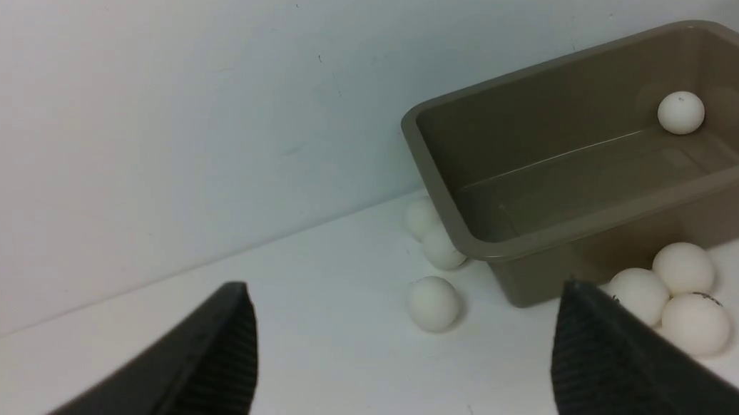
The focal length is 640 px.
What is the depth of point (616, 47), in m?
0.607
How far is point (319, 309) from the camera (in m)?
0.570
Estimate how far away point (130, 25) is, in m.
0.515
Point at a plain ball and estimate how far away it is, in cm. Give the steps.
Location: (682, 110)
Edge pixels: (681, 91), (681, 134)
Apparent size = 134 − 91 = 43 px
Actual size ≈ 4.1 cm
Distance = focal length × actual size ÷ apparent size = 640 × 4.1 ÷ 43 = 61.0 cm
